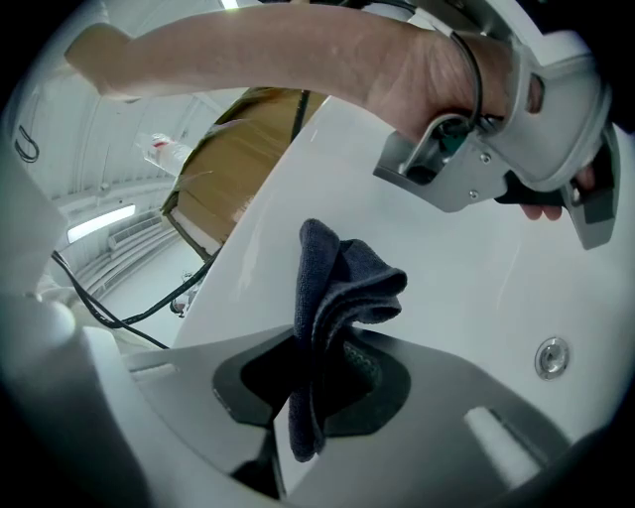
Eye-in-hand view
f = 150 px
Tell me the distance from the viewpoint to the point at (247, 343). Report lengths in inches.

2.7 inches

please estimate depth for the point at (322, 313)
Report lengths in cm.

8.3 centimetres

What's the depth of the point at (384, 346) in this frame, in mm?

65 millimetres

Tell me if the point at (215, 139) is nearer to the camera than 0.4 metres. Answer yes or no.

yes

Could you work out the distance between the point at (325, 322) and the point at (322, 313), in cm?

0.7 centimetres

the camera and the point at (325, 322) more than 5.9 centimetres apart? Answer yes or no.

yes

